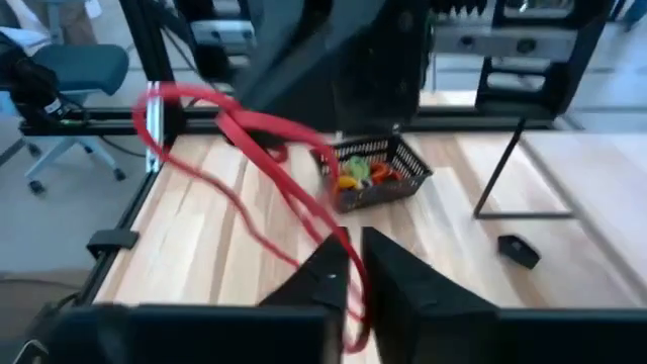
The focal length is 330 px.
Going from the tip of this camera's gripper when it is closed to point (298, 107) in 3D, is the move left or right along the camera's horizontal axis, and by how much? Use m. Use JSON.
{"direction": "left", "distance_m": 0.019}

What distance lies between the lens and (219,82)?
0.635ft

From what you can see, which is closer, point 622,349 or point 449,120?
point 622,349

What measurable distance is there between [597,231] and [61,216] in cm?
200.3

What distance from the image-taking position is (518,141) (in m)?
0.388

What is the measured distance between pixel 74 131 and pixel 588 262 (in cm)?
87.1

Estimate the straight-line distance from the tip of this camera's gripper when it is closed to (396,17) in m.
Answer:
0.080

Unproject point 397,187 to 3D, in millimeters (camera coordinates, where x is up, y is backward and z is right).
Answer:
(-6, -484, 109)

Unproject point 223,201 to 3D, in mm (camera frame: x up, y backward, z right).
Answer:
(-28, -499, -152)

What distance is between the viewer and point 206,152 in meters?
0.591

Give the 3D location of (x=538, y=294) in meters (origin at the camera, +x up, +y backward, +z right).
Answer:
(-0.134, -0.391, 0.258)

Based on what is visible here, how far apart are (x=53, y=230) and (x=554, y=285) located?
191.9 centimetres

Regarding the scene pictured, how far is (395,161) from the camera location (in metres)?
0.554

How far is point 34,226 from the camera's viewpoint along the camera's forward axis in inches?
60.44

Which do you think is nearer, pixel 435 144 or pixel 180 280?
pixel 180 280

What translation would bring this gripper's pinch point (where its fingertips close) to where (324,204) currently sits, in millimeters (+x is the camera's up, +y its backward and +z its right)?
(-14, -387, -10)

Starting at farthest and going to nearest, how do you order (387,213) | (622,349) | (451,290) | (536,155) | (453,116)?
(453,116) > (387,213) > (536,155) > (451,290) > (622,349)

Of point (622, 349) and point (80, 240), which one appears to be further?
point (80, 240)

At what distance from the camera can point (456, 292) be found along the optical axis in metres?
0.063

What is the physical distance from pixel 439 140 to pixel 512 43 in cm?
54.0

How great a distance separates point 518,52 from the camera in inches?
4.89

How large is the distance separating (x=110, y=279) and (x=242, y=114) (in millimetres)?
409

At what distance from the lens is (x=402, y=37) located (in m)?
0.122

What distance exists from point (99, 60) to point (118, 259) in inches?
60.18

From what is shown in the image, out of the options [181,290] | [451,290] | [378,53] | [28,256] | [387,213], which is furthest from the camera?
[28,256]

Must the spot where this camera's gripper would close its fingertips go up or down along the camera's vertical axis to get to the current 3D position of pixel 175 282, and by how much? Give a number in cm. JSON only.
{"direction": "down", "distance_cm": 10.1}

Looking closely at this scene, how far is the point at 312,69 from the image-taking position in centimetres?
10.5
